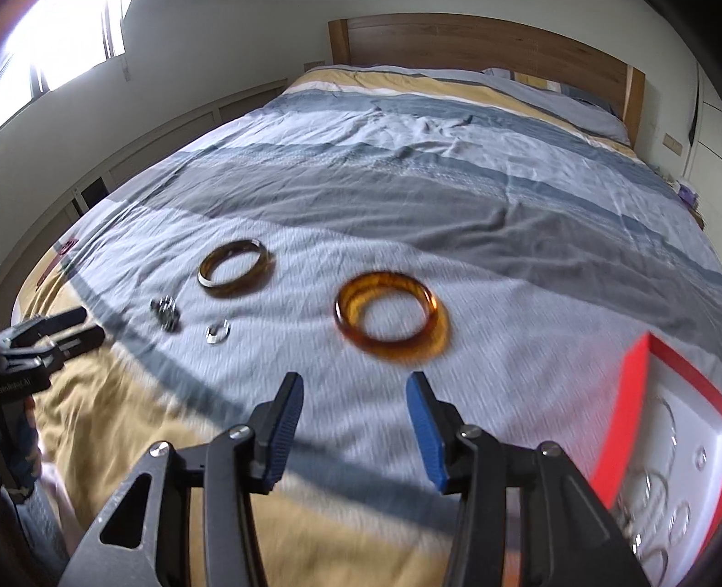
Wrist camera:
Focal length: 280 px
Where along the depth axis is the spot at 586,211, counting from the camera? Approximately 30.1 cm.
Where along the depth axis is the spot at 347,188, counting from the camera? Approximately 33.6 cm.
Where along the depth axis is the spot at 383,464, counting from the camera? Approximately 13.5 cm.
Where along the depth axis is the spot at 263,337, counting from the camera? Approximately 19.5 cm.
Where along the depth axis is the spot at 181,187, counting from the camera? Approximately 43.2 cm.
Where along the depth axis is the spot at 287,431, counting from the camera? Approximately 8.6 cm.
